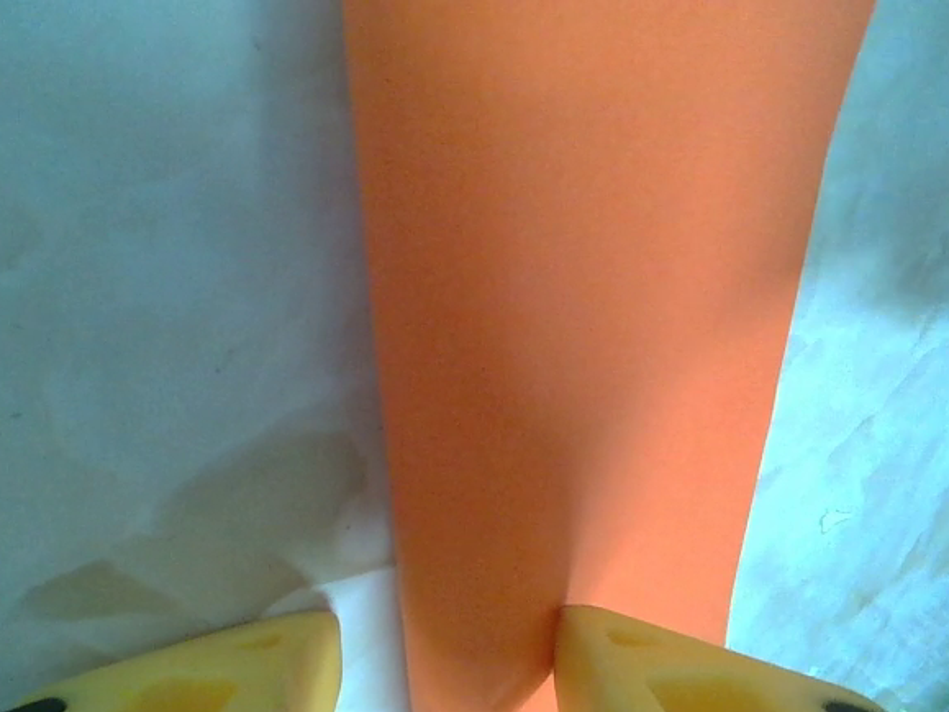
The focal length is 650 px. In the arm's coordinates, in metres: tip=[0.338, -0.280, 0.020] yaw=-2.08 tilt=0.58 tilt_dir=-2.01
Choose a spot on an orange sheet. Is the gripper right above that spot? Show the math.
Orange sheet: at (590, 173)
Spot straight below the gripper: (434, 626)
Error right in the image ≈ 0.021 m
Error up in the image ≈ 0.062 m
Image right, in the arm's axes = (cos(yaw), sin(yaw)) = (cos(-2.08), sin(-2.08)) = (-0.487, -0.873)
Image up, in the arm's axes = (-sin(yaw), cos(yaw)) = (0.873, -0.487)
Move = error right × image right + error up × image up = 0.021 × (-0.487, -0.873) + 0.062 × (0.873, -0.487) = (0.044, -0.049) m
Goal = tip + move = (0.338, -0.280) + (0.044, -0.049) = (0.382, -0.329) m
Distance to move = √(0.044² + (-0.049)²) = 0.066 m
Lined up (within 0.02 m)? 0.066 ≥ 0.02, so no
